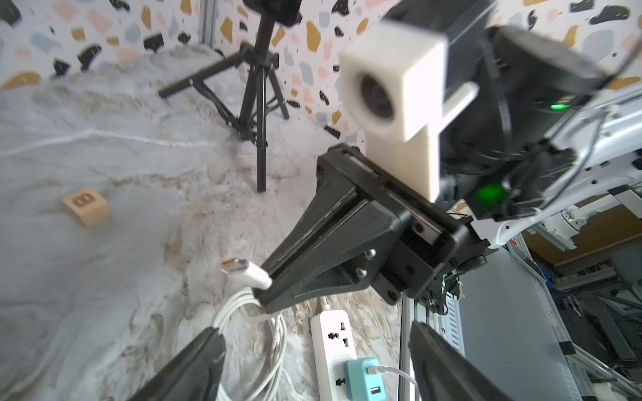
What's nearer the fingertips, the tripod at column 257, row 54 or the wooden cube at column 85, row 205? wooden cube
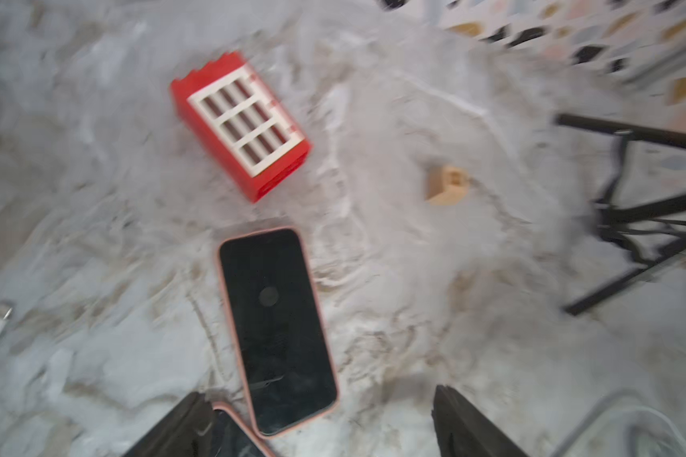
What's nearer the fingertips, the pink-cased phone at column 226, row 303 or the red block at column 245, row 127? pink-cased phone
